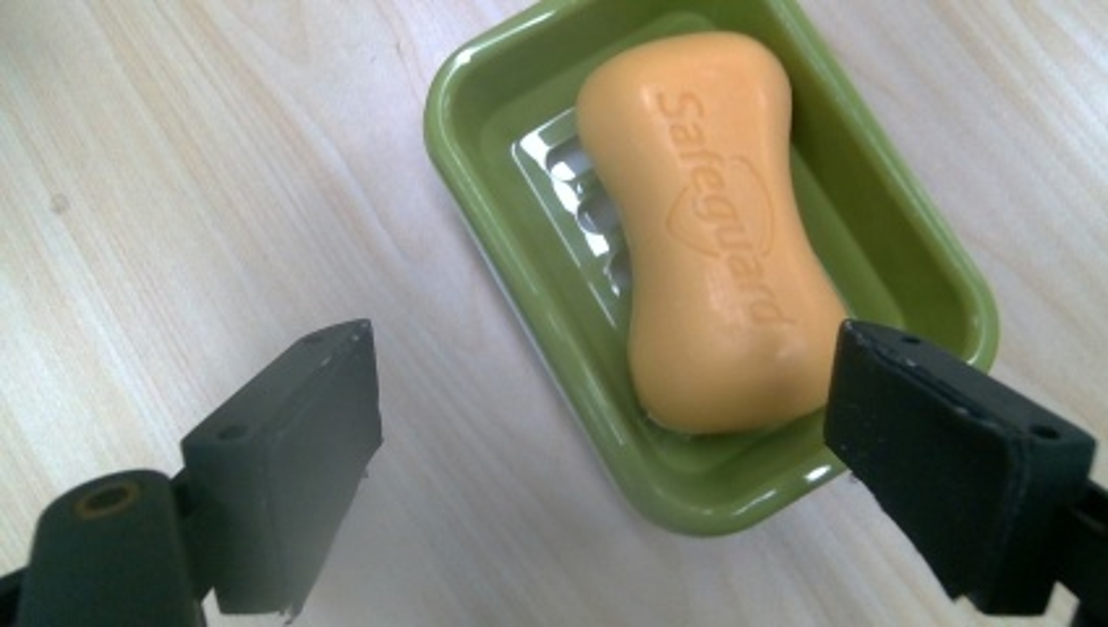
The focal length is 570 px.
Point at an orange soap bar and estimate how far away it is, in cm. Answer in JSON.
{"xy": [706, 236], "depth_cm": 12.1}
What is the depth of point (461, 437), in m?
0.161
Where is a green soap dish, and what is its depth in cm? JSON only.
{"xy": [484, 118], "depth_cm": 14.9}
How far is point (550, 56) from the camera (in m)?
0.145
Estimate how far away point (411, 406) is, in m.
0.163
